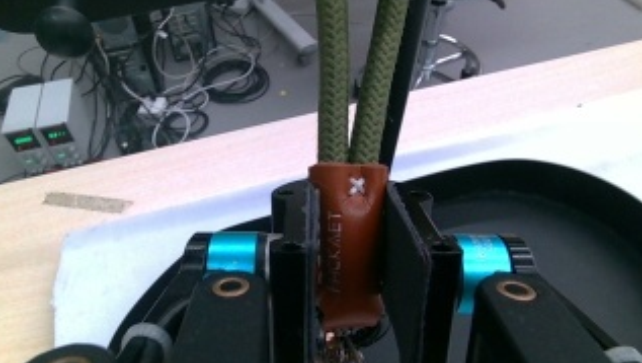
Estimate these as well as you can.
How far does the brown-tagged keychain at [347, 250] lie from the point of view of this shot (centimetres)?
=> It's 9.1 centimeters away.
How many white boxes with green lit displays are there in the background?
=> There are two of them.
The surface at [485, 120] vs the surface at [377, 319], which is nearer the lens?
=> The surface at [377, 319] is closer to the camera.
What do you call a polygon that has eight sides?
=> A polygon with eight sides is called an octagon.
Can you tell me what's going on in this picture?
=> A black gripper with bright blue parts is holding a brown leather-like piece attached to green braided cord, above a black tray on a table, with tangled cables and equipment on the floor behind.
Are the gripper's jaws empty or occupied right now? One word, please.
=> Occupied
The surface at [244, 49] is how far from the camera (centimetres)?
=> Close to 172.4 centimeters.
